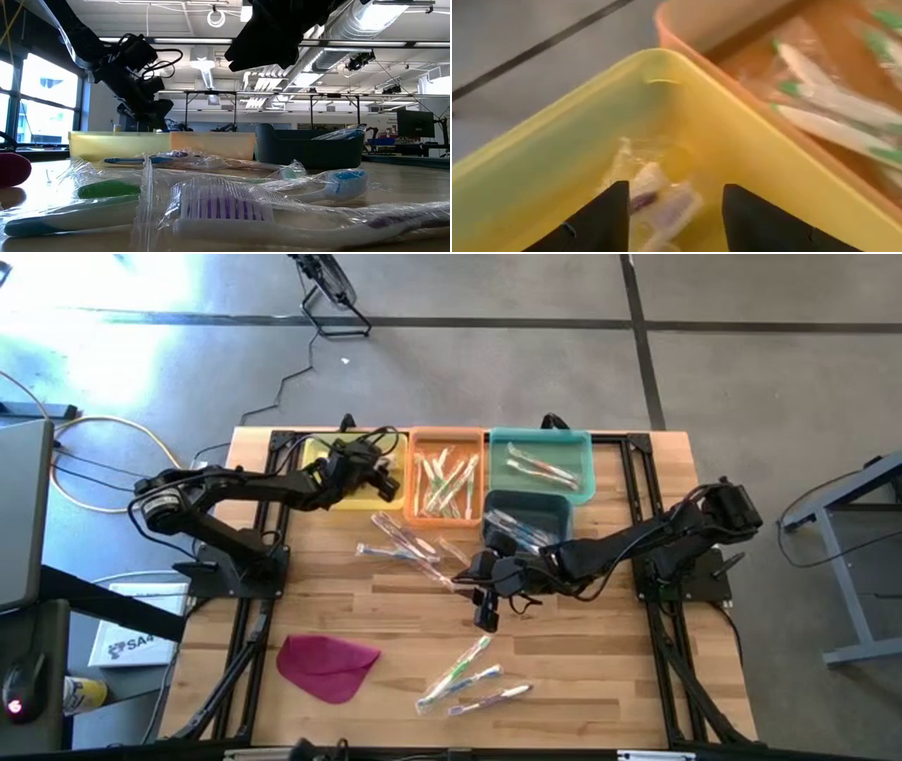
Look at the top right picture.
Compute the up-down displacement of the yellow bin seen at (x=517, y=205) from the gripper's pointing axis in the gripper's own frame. 39 mm down
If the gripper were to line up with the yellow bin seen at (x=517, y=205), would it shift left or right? left
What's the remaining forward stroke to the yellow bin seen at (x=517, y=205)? 66 mm
